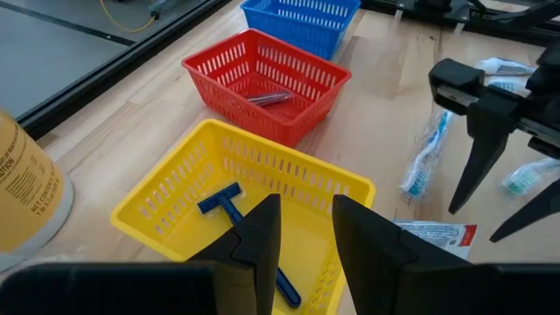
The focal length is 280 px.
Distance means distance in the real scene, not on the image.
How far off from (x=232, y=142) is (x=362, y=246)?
18.7cm

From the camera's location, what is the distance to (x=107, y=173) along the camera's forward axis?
0.275 metres

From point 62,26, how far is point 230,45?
2546 mm

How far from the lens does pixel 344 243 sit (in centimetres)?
9.0

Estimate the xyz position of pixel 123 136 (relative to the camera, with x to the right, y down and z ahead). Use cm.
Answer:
(-17.3, -2.7, 30.8)

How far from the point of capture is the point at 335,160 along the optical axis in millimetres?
298

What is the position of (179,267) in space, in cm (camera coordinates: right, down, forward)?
(-1.3, 1.3, 3.5)

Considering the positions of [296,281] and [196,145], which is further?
[196,145]

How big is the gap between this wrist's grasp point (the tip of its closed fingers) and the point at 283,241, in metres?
0.135

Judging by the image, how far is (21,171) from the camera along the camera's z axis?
0.195m

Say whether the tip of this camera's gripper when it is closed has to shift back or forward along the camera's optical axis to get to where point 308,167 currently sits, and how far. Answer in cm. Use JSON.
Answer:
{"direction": "forward", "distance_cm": 11.7}

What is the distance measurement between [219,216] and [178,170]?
0.176 ft

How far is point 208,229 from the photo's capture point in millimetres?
238

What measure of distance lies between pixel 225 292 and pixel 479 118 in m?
0.227

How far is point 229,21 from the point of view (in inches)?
19.38

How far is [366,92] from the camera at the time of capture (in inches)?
14.86

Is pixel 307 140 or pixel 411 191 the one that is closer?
pixel 411 191

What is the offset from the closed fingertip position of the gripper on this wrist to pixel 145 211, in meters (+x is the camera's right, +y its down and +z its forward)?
(-0.110, 0.018, 0.097)

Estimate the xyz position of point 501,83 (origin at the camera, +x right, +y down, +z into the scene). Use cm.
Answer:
(29.7, -10.4, 37.9)

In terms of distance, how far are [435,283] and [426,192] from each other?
0.258m

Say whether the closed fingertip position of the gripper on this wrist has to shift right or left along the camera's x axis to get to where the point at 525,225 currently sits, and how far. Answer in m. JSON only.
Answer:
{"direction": "right", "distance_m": 0.148}

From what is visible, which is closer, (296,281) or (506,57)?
(296,281)

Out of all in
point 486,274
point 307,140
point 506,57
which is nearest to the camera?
point 486,274

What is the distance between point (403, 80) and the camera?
1.311 feet

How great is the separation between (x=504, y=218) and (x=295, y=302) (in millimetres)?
212

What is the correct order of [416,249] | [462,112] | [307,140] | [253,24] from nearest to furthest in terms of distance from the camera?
1. [416,249]
2. [462,112]
3. [307,140]
4. [253,24]

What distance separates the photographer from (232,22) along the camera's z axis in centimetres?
49.0
